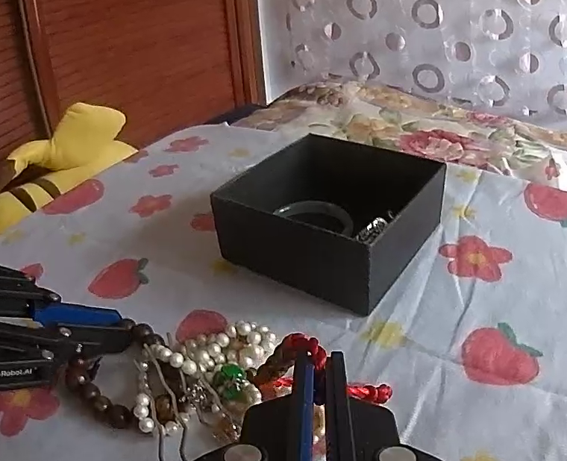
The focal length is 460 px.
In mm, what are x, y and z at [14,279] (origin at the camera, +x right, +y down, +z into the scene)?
(-177, 30, 264)

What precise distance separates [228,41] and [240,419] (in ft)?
4.475

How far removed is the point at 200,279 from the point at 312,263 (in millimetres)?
94

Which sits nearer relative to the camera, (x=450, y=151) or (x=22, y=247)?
(x=22, y=247)

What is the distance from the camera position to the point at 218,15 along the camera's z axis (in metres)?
1.307

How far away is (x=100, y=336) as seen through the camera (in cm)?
25.7

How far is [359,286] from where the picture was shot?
0.273 metres

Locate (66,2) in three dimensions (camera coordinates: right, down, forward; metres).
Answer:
(-0.490, -0.507, 0.850)

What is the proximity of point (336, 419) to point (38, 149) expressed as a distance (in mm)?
798

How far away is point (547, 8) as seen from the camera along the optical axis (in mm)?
1582

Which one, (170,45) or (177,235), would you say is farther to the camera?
(170,45)

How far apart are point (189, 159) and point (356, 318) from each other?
325mm

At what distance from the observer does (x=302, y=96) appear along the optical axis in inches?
57.93

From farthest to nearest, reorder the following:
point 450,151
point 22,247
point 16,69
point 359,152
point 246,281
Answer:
point 450,151, point 16,69, point 22,247, point 359,152, point 246,281

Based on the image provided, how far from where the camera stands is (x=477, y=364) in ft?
0.787

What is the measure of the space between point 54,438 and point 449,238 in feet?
1.031

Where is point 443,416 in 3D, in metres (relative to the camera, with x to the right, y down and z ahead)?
(0.082, 0.096, 0.214)

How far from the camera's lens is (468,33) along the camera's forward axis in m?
1.836

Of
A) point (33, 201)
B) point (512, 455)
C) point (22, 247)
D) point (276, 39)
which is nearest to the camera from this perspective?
point (512, 455)

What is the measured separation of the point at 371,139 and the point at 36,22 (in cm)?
88.2

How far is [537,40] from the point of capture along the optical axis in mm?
1685

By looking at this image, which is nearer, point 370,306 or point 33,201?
point 370,306

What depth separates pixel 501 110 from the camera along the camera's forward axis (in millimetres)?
1941
